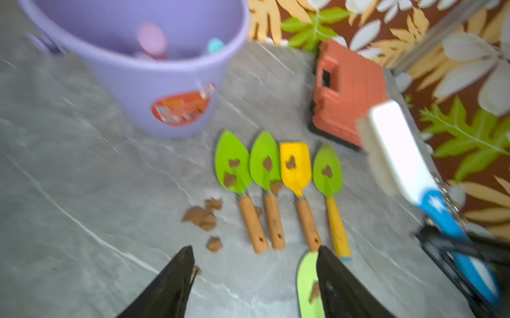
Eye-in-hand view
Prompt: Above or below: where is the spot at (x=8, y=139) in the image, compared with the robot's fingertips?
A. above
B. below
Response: A

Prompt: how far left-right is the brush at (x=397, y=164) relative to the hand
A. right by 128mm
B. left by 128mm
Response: A

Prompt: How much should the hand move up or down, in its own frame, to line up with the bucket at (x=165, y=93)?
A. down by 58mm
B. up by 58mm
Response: B

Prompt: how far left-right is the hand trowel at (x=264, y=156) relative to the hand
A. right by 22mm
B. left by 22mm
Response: A

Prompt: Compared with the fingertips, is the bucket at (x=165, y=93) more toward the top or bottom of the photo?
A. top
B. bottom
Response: A

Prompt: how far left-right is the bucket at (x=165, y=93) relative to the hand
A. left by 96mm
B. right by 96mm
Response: A

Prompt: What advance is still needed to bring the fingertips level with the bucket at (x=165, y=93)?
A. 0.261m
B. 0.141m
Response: B

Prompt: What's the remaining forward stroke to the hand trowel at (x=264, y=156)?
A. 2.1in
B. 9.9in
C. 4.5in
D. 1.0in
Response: B

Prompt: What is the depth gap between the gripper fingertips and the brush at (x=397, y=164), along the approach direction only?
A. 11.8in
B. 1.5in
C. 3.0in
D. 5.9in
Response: C

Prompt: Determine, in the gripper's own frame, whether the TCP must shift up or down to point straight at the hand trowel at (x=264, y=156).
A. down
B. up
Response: A

